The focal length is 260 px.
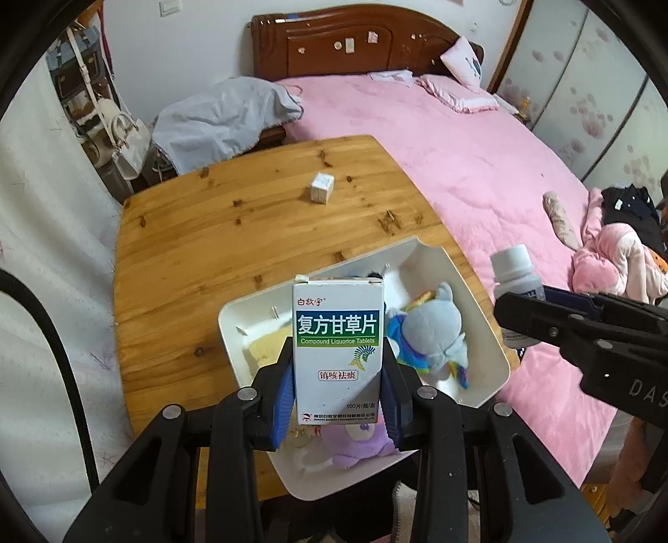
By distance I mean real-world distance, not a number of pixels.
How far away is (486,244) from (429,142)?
474 mm

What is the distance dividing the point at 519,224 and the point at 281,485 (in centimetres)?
97.4

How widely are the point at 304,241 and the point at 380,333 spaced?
0.352 m

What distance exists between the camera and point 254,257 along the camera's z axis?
405 millimetres

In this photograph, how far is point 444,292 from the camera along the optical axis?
0.334 meters

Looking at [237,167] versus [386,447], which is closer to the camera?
[386,447]

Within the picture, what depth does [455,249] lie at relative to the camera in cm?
45.6

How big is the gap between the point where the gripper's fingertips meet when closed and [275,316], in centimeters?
24.0

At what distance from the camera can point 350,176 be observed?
1.687 ft

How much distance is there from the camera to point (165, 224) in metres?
0.421

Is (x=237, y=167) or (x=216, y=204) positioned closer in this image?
(x=216, y=204)

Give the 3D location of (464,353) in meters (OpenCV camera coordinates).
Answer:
(0.181, 0.104, 0.316)

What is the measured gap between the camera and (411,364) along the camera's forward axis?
12.51 inches

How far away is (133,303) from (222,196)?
10.65 inches

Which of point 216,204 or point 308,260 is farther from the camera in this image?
point 216,204

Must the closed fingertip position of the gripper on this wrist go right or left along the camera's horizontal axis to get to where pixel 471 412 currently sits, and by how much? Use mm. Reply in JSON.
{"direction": "right", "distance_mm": 45}

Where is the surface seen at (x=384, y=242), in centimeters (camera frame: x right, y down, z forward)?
(8.8, -6.4, 44.4)

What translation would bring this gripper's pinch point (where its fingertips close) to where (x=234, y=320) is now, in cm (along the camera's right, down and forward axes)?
(-12.7, 1.7, 17.4)

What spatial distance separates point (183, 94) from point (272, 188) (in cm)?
94.5

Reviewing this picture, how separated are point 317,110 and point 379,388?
3.323 ft

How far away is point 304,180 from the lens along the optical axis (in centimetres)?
49.6

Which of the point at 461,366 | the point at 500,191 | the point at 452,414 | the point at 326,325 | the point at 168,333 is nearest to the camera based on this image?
the point at 452,414

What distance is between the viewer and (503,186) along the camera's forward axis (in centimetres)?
80.0

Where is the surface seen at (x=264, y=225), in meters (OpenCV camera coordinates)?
(-0.126, -0.094, 0.436)

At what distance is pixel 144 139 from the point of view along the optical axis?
2.087ft

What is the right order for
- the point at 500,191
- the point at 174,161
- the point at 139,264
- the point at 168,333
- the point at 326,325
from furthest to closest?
1. the point at 500,191
2. the point at 174,161
3. the point at 139,264
4. the point at 168,333
5. the point at 326,325

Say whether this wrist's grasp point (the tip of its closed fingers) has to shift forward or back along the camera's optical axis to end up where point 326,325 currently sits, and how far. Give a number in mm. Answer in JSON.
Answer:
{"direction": "back", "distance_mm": 39}
